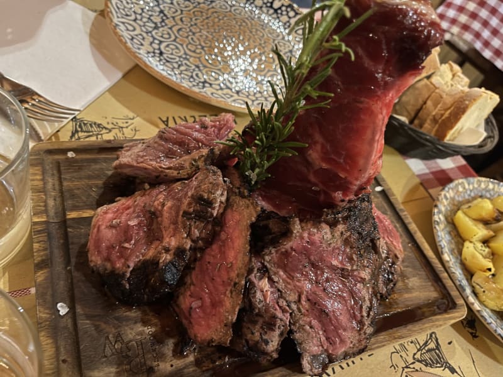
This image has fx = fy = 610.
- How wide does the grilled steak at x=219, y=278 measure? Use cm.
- 4.2 centimeters or so.
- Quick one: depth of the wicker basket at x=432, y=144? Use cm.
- Somewhere near 68.5 centimeters.
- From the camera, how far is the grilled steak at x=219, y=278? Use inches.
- I'd say 18.7 inches.
